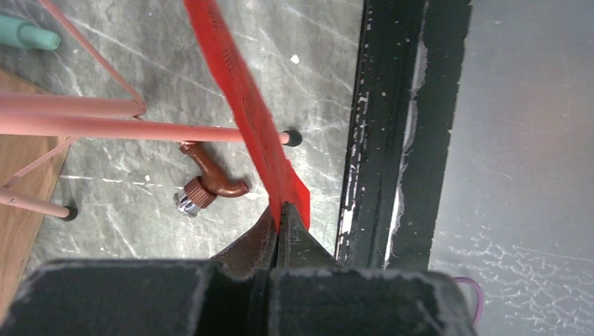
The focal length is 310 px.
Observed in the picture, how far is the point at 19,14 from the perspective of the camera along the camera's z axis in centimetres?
38.1

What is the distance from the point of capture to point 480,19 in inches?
13.80

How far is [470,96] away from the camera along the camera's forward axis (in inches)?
14.42

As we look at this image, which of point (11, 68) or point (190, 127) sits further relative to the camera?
point (11, 68)

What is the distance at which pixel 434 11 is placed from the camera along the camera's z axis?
35.1 centimetres

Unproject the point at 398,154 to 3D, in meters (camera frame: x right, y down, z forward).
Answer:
(0.125, -0.016, 0.383)

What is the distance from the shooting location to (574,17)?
0.35m

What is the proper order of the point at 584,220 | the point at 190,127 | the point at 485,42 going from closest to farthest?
the point at 190,127 → the point at 485,42 → the point at 584,220

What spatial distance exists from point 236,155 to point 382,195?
0.19 m

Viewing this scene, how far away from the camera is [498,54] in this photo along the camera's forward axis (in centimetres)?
35.6

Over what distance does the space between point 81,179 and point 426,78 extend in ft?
1.51

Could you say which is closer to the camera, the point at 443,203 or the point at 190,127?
the point at 190,127

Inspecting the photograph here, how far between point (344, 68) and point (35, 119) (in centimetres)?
29.8

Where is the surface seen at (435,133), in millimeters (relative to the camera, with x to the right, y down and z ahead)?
(167, -41, 375)

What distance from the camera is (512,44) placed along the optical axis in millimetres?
354

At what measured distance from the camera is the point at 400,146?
382 mm

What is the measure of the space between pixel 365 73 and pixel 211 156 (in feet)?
0.71

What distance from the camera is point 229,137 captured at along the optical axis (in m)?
0.29

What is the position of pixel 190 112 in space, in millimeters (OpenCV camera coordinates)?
(-133, -70, 391)

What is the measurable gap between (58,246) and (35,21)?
0.30 metres

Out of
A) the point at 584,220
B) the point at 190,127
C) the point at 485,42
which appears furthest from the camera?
the point at 584,220

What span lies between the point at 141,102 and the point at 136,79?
2.08 inches

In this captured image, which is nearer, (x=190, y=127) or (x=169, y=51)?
(x=190, y=127)
